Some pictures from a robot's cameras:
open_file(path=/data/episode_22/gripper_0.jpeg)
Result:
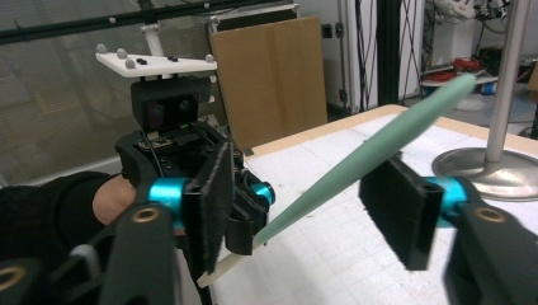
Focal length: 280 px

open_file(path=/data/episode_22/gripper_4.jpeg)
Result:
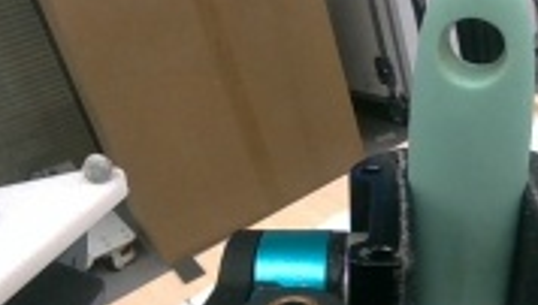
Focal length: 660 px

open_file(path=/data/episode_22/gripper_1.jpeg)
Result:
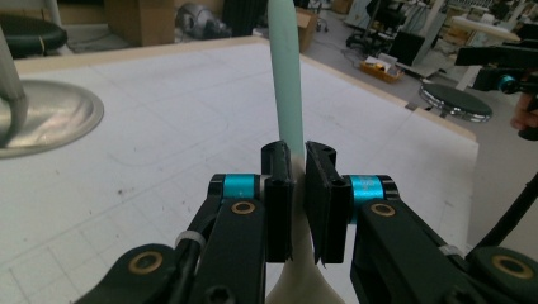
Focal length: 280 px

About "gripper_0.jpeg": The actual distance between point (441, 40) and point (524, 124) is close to 4 feet.
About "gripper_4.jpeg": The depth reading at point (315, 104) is 7 feet.
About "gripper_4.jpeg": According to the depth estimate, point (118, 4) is 6 feet from the camera.
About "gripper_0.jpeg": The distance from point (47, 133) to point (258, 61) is 6 feet.
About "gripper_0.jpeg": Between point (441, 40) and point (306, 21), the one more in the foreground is point (306, 21).
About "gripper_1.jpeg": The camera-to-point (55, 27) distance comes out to 3 feet.
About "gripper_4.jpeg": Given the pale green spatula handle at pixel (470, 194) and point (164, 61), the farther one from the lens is point (164, 61).
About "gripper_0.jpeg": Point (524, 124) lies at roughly 6 feet from the camera.
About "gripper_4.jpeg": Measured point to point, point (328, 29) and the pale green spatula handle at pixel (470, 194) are 7 feet apart.
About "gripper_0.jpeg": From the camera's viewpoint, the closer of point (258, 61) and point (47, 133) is point (258, 61).
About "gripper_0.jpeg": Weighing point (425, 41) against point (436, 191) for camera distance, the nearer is point (436, 191).
